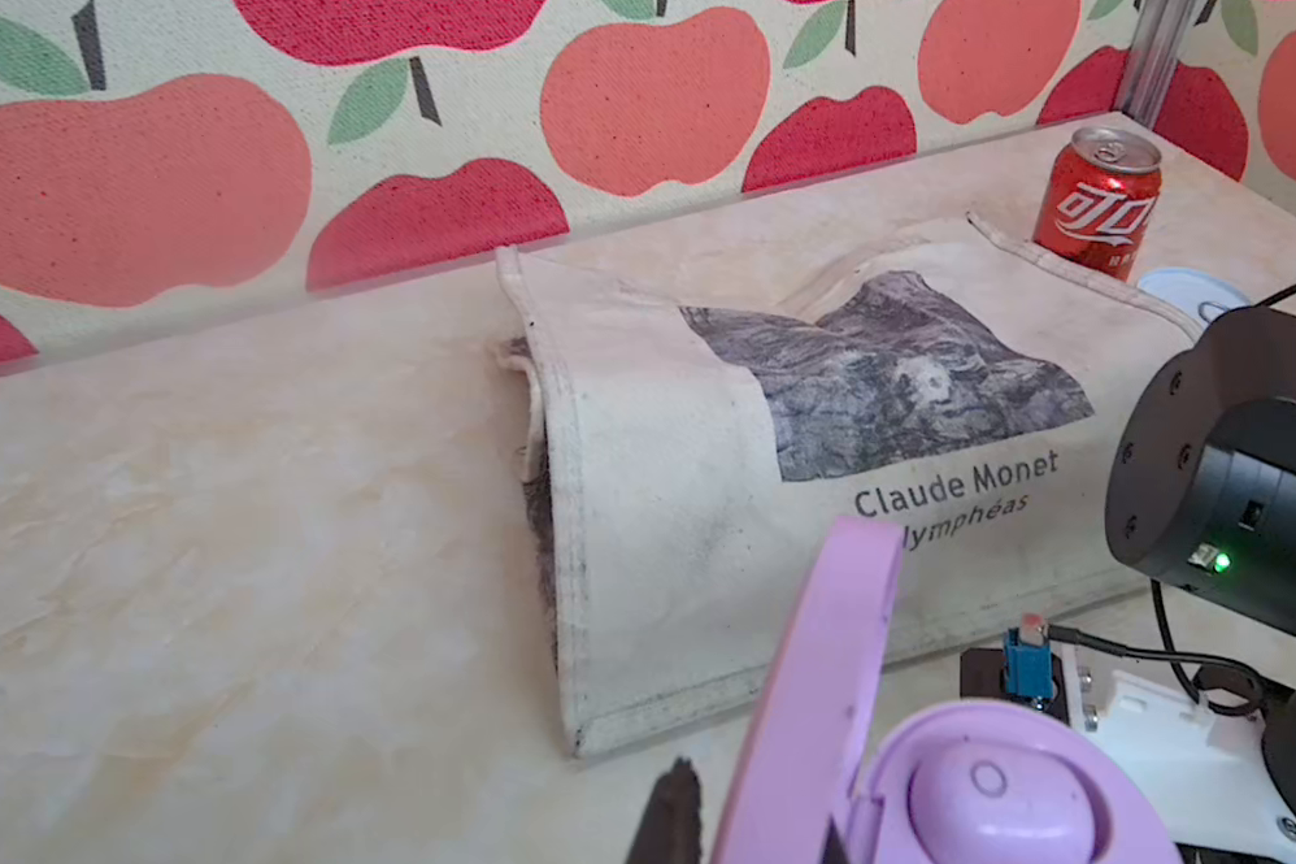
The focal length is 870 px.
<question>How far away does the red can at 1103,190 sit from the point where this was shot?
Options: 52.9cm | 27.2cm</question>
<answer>52.9cm</answer>
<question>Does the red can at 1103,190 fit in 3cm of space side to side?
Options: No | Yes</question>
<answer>No</answer>
